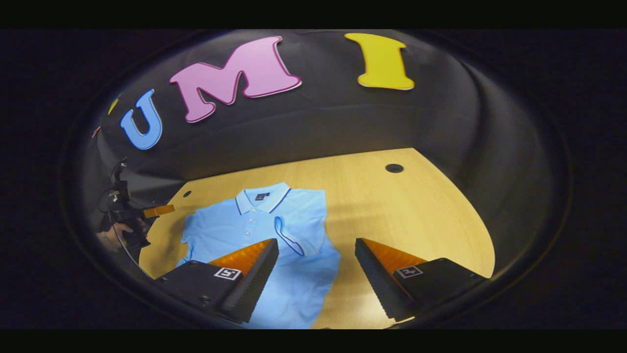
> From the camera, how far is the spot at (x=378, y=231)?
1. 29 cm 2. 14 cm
1
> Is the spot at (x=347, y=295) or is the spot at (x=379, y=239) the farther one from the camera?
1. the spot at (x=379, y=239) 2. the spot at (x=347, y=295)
1
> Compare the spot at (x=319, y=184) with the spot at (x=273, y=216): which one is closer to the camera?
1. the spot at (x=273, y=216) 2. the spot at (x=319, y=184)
1
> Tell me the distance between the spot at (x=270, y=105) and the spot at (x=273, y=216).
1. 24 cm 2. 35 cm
2
